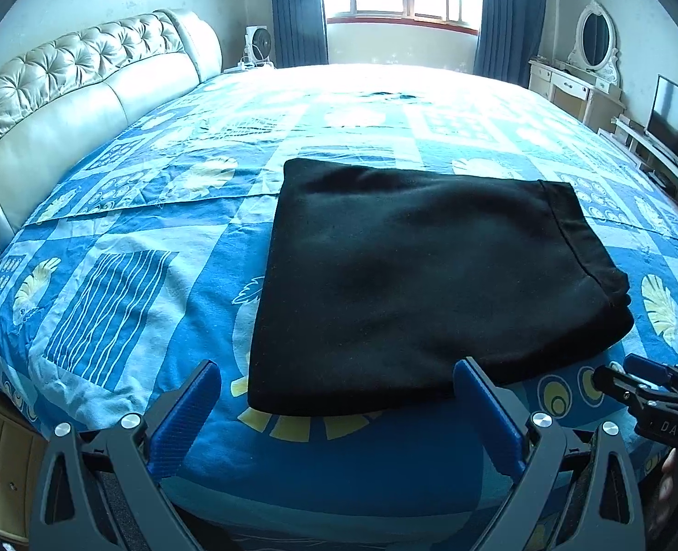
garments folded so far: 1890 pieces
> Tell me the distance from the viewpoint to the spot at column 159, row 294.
That's 225 mm.
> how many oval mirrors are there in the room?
there is one oval mirror.
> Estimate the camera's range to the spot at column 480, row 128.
Estimated at 498 mm.
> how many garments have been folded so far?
1890 pieces have been folded so far.
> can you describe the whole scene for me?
it's a bedroom with a big bed covered in a blue patterned sheet, and a folded black garment is lying on it. a bright window with dark blue curtains is at the back, with a white vanity and a screen off to the right. gripper jaws with blue pads reach in from the bottom of the view.
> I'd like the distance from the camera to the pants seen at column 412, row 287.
Looks like 166 mm.
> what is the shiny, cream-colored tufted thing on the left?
it's the padded headboard of the bed.
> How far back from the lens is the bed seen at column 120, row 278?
Depth: 242 mm.
